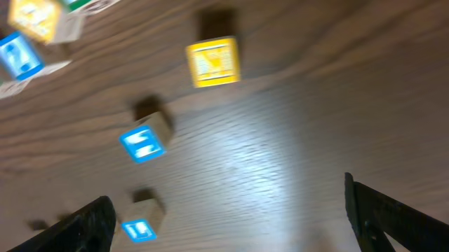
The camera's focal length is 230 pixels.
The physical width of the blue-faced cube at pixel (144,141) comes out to 4.2 cm.
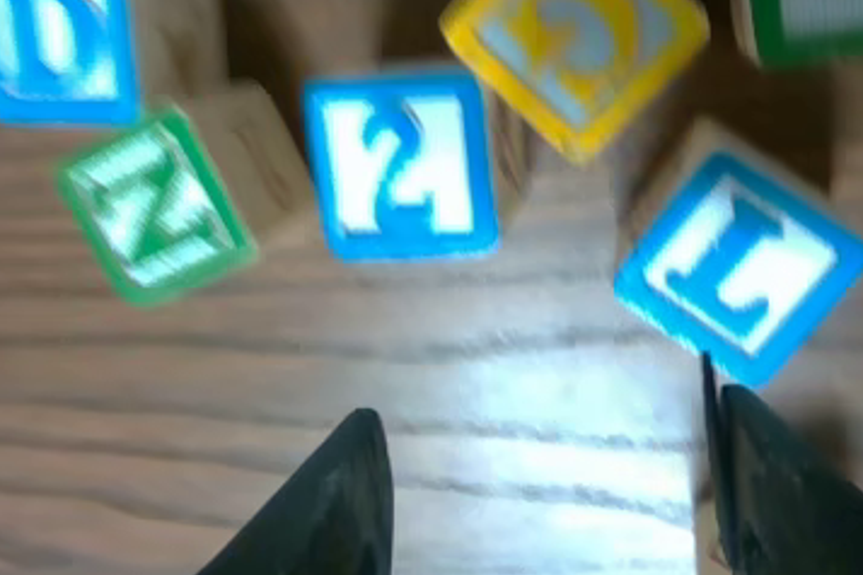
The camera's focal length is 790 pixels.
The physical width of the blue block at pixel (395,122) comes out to 2.9 cm.
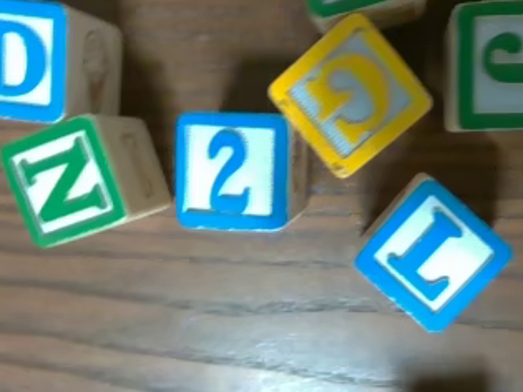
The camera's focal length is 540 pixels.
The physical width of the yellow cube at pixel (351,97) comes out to 3.0 cm.
